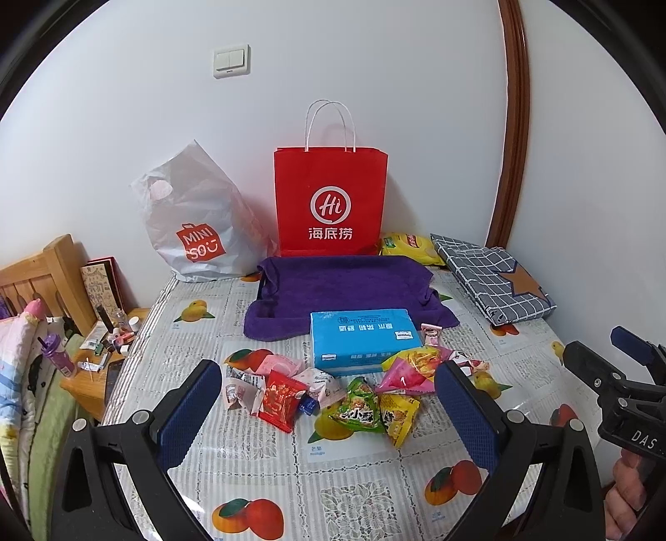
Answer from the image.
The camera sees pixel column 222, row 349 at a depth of 39.0 cm.
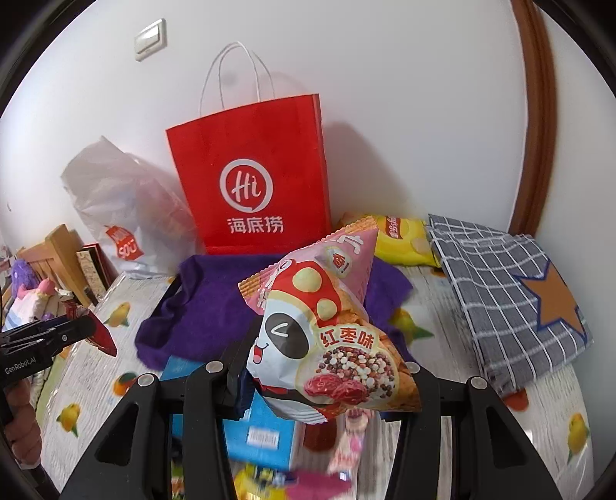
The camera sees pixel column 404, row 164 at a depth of 39.5 cm.
